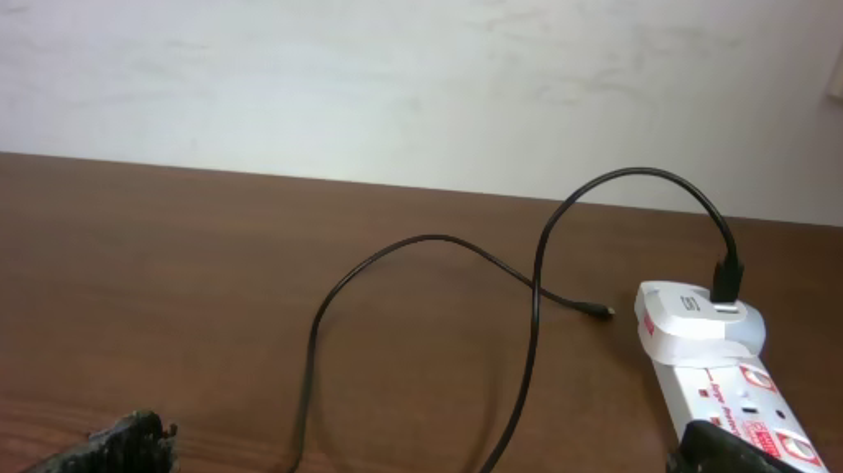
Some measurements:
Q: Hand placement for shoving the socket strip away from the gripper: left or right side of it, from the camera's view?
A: Left
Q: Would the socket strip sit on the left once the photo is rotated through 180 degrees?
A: Yes
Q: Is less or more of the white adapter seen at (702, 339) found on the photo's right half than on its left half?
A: More
